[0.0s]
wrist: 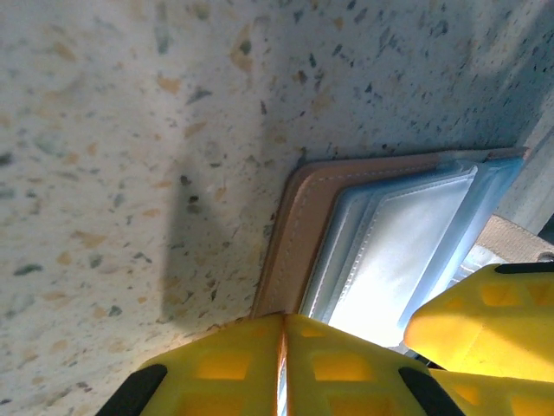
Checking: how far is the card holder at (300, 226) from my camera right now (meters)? roughly 0.075 meters
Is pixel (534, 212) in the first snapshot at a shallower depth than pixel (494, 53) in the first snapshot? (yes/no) no
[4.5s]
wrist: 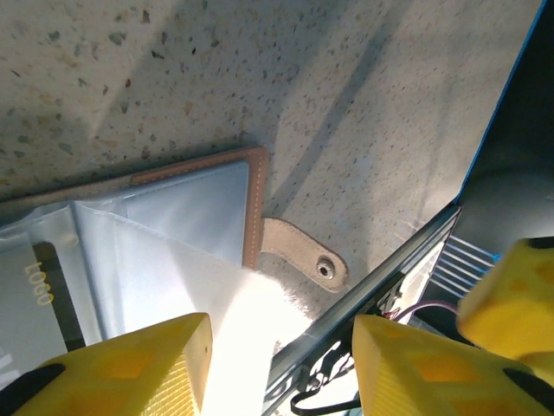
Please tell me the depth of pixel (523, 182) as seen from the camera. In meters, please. roughly 0.512 meters
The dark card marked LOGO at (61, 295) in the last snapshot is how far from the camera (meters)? roughly 0.098 meters
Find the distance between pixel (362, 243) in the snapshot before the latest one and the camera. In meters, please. roughly 0.091 meters
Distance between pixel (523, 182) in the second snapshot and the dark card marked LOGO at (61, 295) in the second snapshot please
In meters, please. roughly 0.609 meters
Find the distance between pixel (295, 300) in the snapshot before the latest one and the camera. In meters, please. roughly 0.091 meters
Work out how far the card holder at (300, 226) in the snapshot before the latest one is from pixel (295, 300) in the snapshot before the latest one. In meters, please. roughly 0.026 meters
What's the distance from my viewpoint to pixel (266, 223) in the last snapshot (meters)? roughly 0.171 meters
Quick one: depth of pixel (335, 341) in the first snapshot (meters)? roughly 0.072 meters
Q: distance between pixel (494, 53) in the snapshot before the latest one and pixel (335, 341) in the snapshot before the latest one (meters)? roughly 0.095 meters
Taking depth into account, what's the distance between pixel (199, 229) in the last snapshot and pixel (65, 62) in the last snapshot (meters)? roughly 0.068 meters
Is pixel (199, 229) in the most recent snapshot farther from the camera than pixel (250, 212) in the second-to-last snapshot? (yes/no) yes
